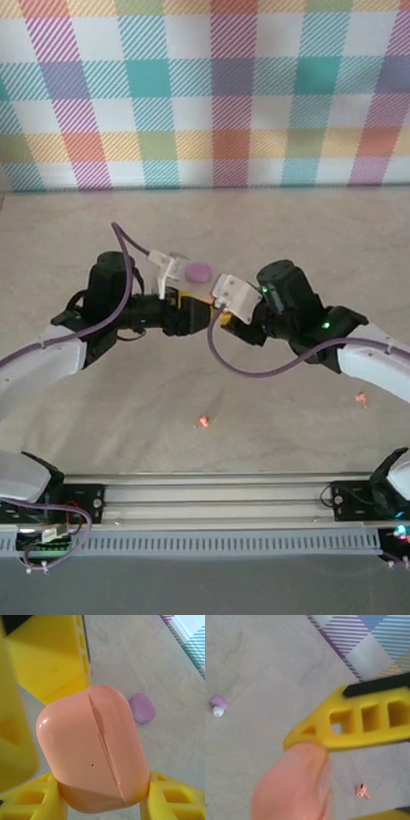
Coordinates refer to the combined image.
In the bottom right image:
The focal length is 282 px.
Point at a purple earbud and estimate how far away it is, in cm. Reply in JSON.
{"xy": [218, 706], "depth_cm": 32.9}
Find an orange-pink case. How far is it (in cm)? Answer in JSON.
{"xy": [296, 818], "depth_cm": 7.7}
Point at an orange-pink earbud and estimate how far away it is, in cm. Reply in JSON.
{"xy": [361, 790], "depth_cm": 44.3}
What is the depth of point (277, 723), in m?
0.398
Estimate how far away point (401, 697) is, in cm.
11.1
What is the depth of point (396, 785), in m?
0.538
